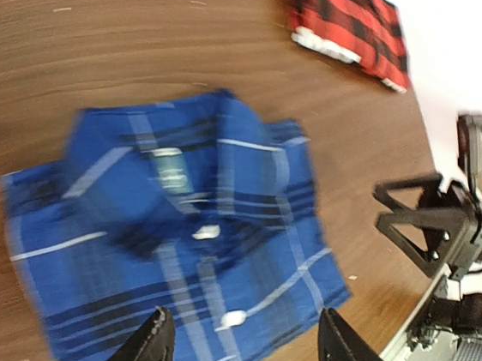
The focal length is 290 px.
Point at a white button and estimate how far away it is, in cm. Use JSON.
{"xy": [207, 231], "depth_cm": 20.6}
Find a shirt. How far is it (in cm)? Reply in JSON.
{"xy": [176, 206], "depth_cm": 19.6}
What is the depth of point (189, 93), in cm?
25.9
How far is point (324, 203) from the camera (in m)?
0.335
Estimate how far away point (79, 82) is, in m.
0.206
